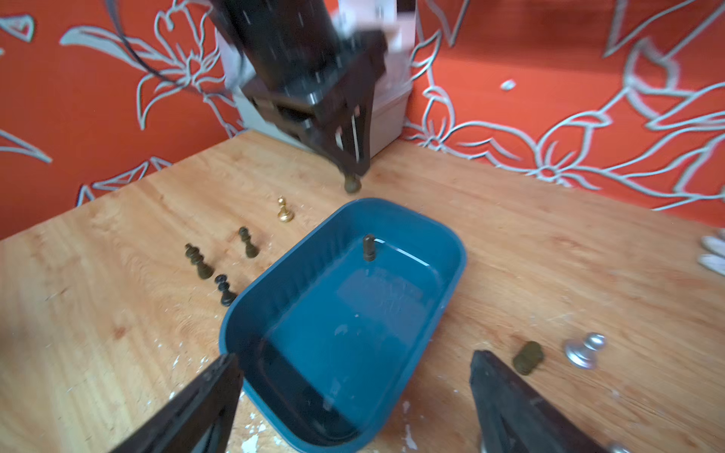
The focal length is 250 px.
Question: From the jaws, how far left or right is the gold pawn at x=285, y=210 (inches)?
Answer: 4.7 to the left

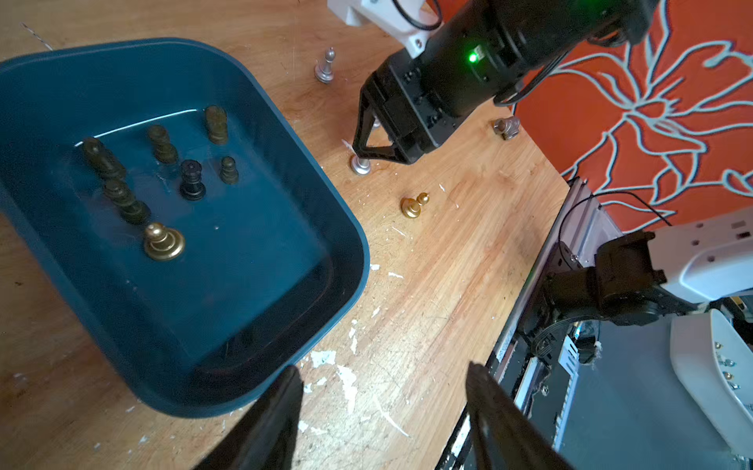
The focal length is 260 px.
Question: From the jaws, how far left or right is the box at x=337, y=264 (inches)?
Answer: 1.6 to the left

